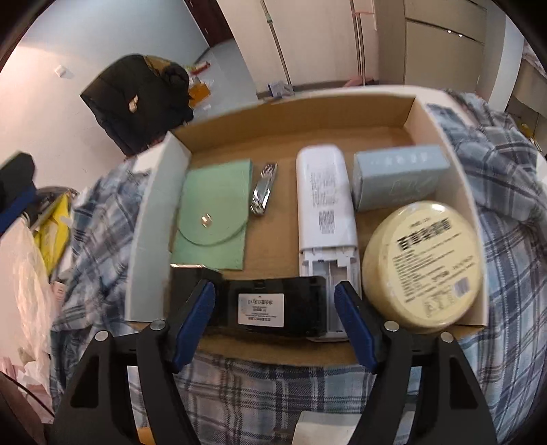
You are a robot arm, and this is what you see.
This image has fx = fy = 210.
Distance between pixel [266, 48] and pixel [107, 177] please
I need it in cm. 135 centimeters
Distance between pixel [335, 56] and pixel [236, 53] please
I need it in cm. 194 centimeters
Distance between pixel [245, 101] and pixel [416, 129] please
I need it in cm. 169 centimeters
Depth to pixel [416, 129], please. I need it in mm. 136 millimeters
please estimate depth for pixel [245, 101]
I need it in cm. 149 centimeters
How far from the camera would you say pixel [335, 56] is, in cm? 102 centimeters
